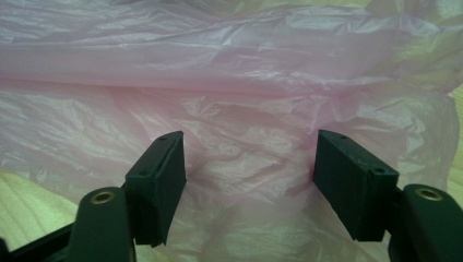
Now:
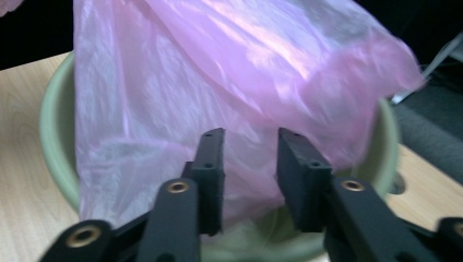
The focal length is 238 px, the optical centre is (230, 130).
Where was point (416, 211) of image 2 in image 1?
out of view
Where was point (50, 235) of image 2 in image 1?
out of view
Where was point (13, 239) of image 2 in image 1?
out of view
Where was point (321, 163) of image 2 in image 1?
on the gripper
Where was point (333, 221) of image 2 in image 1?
on the gripper
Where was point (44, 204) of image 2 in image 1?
out of view
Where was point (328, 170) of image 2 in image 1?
on the gripper
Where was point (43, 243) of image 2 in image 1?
out of view
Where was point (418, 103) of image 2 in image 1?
out of view
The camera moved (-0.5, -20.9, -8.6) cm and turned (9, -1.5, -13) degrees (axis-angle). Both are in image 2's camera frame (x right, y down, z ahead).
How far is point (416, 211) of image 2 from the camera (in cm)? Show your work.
In image 1: out of view, so can't triangulate
Depth ≈ 32.8 cm
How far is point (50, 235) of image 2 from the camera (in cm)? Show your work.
In image 1: out of view, so can't triangulate
Depth ≈ 26.3 cm
